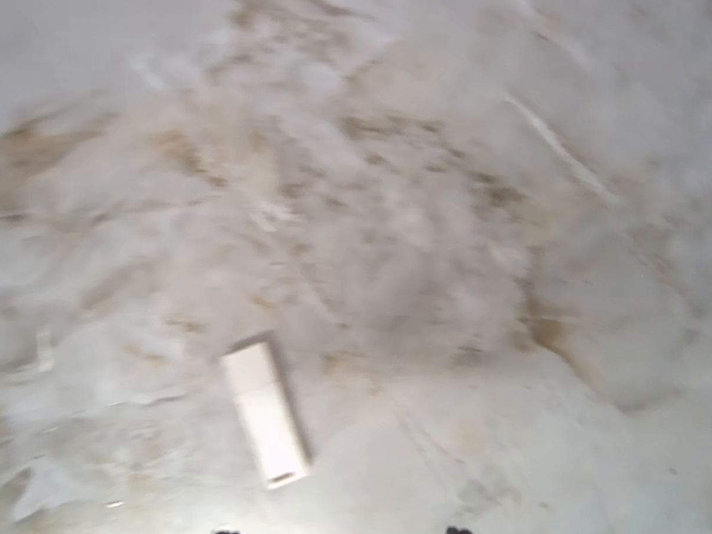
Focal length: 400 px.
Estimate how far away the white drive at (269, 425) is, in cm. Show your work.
Real span ≈ 5.7 cm
Edges: (243, 348), (289, 482)
Span in the image = √((289 − 243)² + (482 − 348)²) = 142 px
Distance from the camera = focal length × real span / span in the image = 400 × 5.7 / 142 = 16.1 cm
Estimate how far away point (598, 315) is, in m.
0.181
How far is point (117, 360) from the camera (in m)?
0.167
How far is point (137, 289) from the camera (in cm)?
16.7
